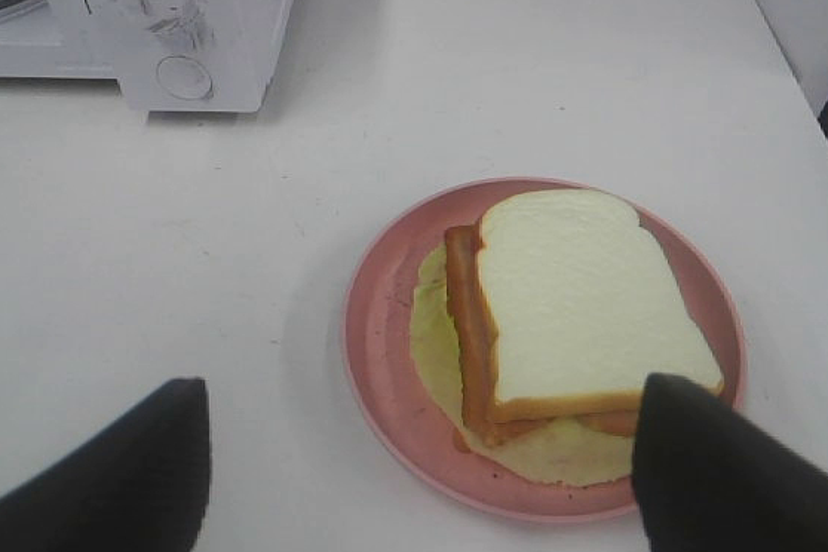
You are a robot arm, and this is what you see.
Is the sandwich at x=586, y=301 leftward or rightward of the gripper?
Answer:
right
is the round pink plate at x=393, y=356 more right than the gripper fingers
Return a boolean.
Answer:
false
